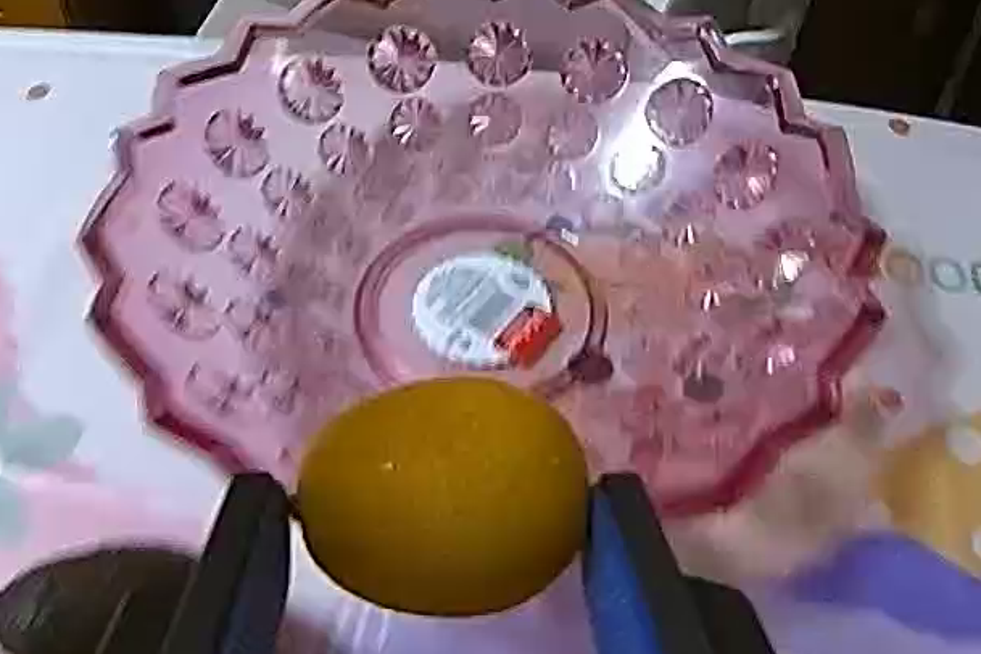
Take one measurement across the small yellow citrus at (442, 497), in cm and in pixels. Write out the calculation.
True size ≈ 2.9 cm
Edge pixels: (442, 379), (442, 614)
Size in the image = 614 - 379 = 235 px
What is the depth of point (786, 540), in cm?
31.4
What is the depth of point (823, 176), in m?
0.35
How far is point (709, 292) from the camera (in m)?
0.36
